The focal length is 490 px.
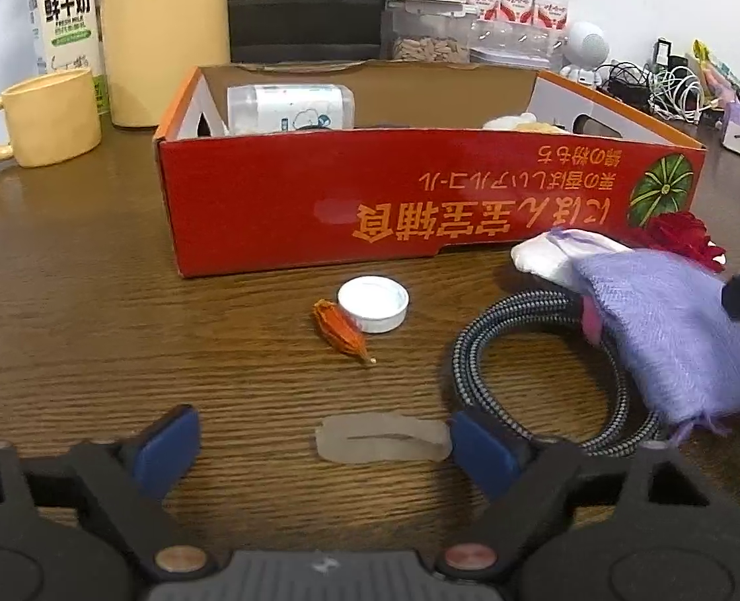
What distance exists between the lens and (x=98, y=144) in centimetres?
41.0

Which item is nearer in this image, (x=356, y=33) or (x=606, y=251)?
(x=606, y=251)

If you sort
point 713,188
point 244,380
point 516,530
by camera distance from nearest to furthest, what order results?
point 516,530 < point 244,380 < point 713,188

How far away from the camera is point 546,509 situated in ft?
0.241

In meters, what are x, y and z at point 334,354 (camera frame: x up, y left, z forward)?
(-0.022, 0.014, 0.196)

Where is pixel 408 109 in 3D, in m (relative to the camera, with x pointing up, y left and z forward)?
(0.175, -0.038, 0.430)

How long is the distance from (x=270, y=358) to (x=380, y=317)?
0.047 m

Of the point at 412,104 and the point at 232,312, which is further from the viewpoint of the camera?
the point at 412,104

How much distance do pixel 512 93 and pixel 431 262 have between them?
28.4 centimetres

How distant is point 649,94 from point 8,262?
896 mm

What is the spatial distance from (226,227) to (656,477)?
0.196 meters

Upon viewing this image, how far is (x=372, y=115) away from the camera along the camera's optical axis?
426 millimetres

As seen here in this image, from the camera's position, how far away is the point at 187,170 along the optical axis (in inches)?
7.72

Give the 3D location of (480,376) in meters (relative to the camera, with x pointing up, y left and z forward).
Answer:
(-0.028, -0.040, 0.177)

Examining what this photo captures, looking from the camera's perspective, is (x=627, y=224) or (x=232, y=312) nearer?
(x=232, y=312)

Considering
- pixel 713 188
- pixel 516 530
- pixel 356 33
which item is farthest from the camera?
pixel 356 33

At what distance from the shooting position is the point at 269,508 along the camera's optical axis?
5.45 inches

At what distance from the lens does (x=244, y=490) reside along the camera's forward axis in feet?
0.468

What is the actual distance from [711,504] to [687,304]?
0.464ft

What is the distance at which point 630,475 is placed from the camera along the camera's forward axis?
8.0 cm

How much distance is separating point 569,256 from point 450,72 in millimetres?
277

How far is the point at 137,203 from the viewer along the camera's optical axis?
0.304 m

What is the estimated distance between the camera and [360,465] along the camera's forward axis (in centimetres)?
15.4
